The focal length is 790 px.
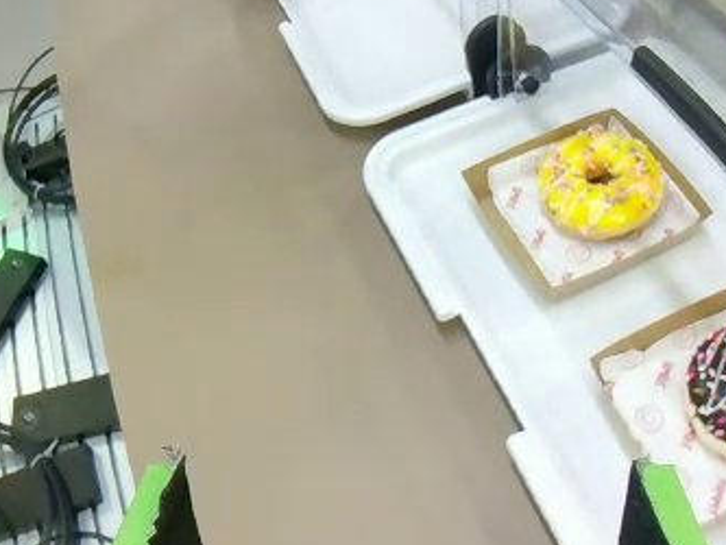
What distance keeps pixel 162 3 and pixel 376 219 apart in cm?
43.4

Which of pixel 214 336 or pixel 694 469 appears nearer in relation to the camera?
pixel 694 469

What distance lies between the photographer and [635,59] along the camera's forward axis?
404mm

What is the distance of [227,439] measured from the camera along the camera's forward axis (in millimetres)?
536

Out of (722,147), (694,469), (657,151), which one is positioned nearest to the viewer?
(722,147)

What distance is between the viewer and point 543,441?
466mm

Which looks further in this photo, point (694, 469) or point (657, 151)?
point (657, 151)

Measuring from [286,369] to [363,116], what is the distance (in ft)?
0.759

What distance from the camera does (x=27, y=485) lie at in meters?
0.695

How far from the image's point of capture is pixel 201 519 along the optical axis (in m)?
0.504

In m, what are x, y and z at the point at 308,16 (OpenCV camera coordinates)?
(-0.056, -0.258, 0.770)

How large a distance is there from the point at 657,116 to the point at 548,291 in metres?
0.197

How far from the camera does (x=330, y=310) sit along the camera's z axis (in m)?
0.580

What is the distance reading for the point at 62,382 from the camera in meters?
0.761

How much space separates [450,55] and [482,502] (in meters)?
0.410

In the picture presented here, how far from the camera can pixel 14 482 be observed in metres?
0.697

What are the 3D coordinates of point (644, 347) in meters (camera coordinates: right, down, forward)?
(0.184, 0.050, 0.495)

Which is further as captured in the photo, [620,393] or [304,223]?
[304,223]

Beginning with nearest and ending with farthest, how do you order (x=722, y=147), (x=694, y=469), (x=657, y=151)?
(x=722, y=147)
(x=694, y=469)
(x=657, y=151)

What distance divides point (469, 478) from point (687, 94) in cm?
26.7

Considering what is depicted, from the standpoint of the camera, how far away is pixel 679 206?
0.554 meters

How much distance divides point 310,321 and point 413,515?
0.546ft

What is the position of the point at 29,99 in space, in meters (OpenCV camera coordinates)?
(-0.439, -0.226, 0.962)
